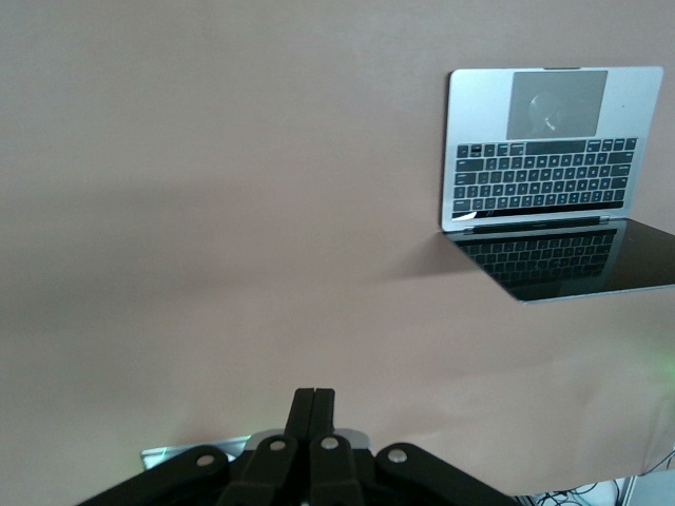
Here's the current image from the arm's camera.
is a 0.2 meters opening between the fingers wide enough for the keyboard seen at (502, 178)?
yes
camera fixed. does the laptop move left or right to get centred horizontally?
left
Identify the direction, left or right, in which the keyboard seen at (502, 178) must move to be horizontally centred in the picture.
left
